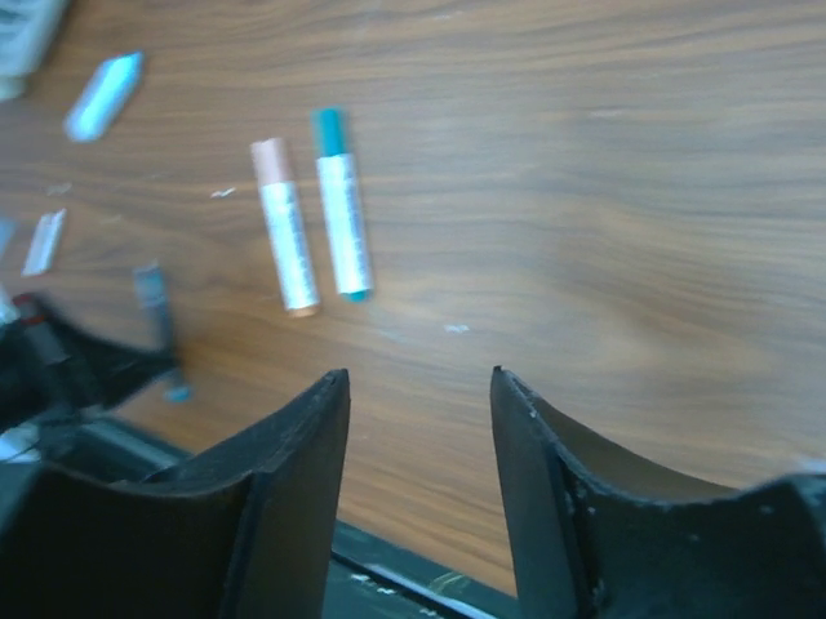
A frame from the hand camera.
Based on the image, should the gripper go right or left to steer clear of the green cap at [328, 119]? right
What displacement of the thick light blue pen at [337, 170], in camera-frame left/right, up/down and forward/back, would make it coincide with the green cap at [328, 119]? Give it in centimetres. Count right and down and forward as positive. [-0.5, -3.2, -0.3]
